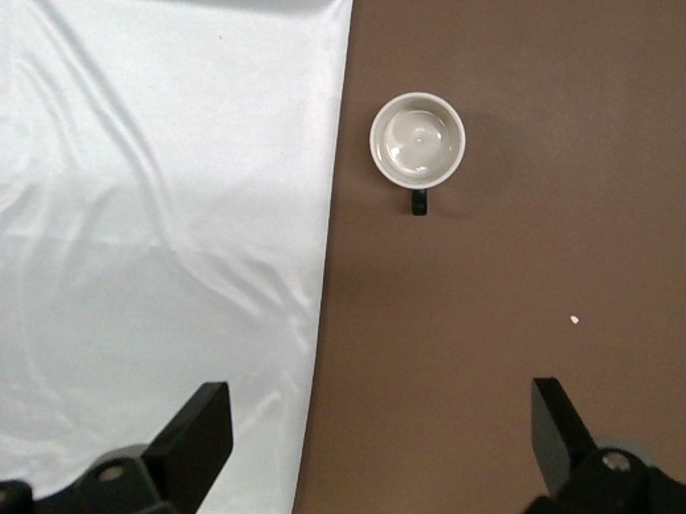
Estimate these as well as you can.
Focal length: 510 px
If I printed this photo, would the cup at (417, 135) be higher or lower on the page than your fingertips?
Higher
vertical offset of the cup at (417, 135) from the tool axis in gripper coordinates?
Up by 8.4 centimeters
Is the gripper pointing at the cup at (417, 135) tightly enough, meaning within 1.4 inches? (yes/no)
No
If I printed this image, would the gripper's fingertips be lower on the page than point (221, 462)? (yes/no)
No
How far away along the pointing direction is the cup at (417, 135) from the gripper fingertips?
44.1 centimeters
